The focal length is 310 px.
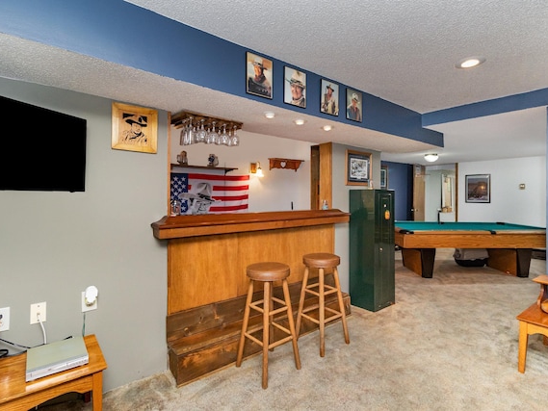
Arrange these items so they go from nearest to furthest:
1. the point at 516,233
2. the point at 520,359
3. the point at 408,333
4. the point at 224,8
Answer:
the point at 224,8, the point at 520,359, the point at 408,333, the point at 516,233

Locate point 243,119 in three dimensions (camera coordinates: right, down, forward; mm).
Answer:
(-246, -690, 2495)

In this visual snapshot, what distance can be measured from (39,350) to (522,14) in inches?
119

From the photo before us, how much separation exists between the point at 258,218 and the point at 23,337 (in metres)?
1.64

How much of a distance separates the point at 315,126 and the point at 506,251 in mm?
4297

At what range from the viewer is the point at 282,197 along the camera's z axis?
6.04 meters

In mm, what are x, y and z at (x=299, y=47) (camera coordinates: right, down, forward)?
(158, -987, 1927)

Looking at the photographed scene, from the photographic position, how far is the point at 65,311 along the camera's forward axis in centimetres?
189

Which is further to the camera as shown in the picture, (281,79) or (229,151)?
(229,151)

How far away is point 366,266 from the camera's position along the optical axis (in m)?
3.44

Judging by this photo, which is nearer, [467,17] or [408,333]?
[467,17]

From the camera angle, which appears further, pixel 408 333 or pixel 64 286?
pixel 408 333

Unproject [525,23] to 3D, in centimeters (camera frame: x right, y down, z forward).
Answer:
(133, -97, 160)

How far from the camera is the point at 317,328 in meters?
2.92

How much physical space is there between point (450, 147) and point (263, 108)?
399cm

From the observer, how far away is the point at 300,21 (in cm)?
163

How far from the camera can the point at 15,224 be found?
1.72 meters

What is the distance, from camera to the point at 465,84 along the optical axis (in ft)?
8.26

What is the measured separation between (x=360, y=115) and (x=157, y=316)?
2.30 meters

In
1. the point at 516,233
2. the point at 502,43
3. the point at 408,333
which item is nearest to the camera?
the point at 502,43

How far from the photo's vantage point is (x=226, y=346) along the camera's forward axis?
90.2 inches

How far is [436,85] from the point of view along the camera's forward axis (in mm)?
2549

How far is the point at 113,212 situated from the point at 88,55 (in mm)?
976
